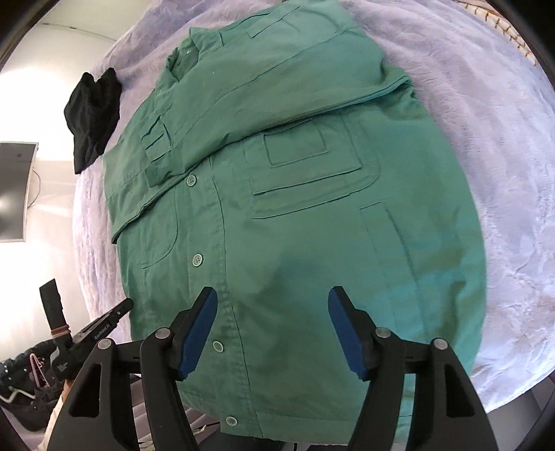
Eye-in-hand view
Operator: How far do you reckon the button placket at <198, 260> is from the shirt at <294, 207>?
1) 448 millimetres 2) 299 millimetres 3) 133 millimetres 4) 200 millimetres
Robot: 3) 133 millimetres
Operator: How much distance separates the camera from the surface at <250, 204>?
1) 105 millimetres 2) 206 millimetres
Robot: 2) 206 millimetres
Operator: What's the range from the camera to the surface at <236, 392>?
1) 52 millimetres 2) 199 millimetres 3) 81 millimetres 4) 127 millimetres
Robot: 2) 199 millimetres
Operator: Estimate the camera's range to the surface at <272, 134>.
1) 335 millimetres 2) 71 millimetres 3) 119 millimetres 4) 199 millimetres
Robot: 4) 199 millimetres
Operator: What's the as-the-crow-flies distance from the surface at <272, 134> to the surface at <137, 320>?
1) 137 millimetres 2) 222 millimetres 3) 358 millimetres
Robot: 3) 358 millimetres
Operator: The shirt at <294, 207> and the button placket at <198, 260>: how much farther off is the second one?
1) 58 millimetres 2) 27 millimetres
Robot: 1) 58 millimetres
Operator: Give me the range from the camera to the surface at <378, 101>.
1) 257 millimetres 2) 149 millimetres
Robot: 2) 149 millimetres
